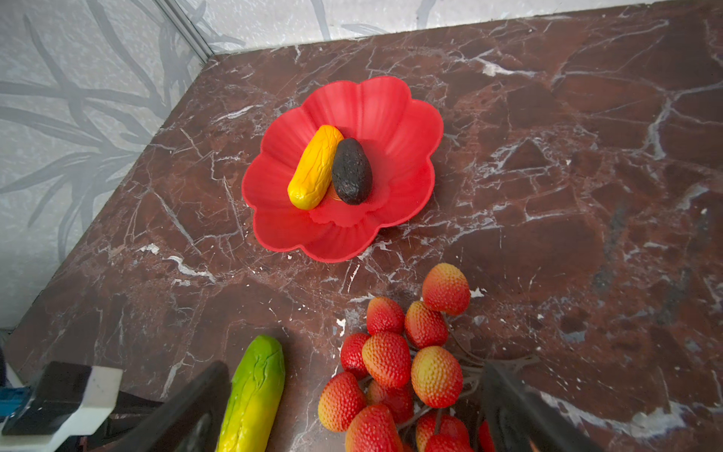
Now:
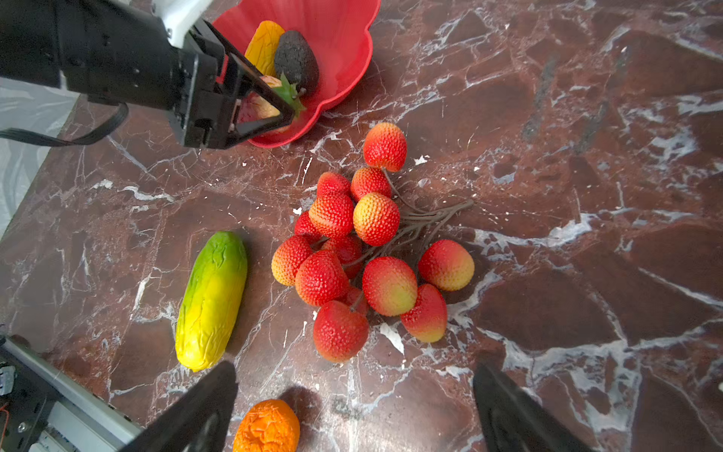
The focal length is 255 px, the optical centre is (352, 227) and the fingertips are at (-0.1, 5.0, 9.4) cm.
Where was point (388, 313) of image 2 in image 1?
out of view
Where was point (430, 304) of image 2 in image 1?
out of view
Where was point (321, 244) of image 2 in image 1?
[369, 382]
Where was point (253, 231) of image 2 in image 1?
[293, 335]
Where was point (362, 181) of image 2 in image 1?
[420, 323]
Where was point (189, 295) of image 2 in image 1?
[227, 417]
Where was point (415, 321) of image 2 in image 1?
out of view
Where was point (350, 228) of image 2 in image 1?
[406, 382]
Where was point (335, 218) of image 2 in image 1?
[392, 371]
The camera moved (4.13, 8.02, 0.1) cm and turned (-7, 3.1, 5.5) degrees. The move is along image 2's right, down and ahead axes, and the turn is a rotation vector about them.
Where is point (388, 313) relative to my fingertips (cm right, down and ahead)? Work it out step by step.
In image 1: out of view, so can't triangulate
Depth ≈ 16.4 cm
Right of the camera ≈ 2.4 cm
Down from the camera ≈ 5.2 cm
Offset = (right, down, depth) − fingertips = (2.4, 5.2, 16.4) − (-0.1, 5.0, 9.4) = (2.5, 0.2, 7.0) cm
Between the fingers? no
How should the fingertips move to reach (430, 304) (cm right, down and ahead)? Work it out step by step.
In image 1: out of view, so can't triangulate
Depth ≈ 18.4 cm
Right of the camera ≈ 5.7 cm
Down from the camera ≈ 5.2 cm
Offset = (right, down, depth) − fingertips = (5.7, 5.2, 18.4) − (-0.1, 5.0, 9.4) = (5.8, 0.2, 9.0) cm
Between the fingers? no
